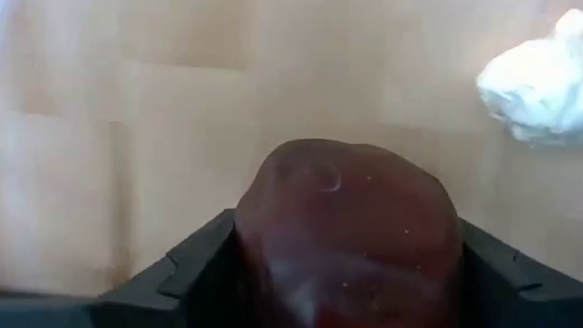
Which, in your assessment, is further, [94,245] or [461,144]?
[94,245]

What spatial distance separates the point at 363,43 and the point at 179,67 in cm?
6.4

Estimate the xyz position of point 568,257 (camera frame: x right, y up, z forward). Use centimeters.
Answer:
(11.2, -3.8, 14.3)

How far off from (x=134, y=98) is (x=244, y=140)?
0.043 metres

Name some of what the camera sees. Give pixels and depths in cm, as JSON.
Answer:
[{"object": "dark red fruit", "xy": [346, 240], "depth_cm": 7.1}]

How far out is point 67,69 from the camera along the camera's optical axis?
0.429 feet

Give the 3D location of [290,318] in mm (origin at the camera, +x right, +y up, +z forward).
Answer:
(0, -29, 69)

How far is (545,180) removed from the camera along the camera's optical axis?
0.436 feet

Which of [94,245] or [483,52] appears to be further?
[94,245]

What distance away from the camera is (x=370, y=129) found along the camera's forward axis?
131 mm

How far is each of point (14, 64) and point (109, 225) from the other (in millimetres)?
69

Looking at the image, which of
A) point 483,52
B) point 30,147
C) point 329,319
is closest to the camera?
point 329,319

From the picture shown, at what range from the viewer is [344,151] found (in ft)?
0.293

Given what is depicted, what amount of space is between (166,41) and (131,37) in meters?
0.012

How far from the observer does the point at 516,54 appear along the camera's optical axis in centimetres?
10.7

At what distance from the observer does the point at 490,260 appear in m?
0.071

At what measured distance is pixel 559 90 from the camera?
0.319ft

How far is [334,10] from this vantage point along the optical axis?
11.8cm
